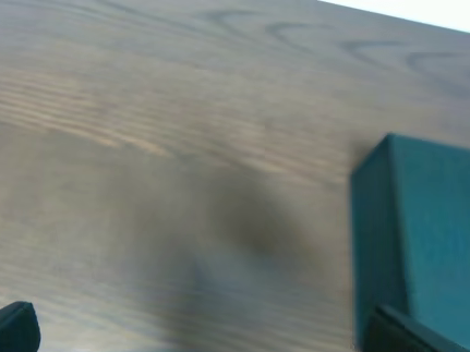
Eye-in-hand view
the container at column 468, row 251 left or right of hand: right
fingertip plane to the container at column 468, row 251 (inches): 6
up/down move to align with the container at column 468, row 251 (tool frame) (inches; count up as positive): -3
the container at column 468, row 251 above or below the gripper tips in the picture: above
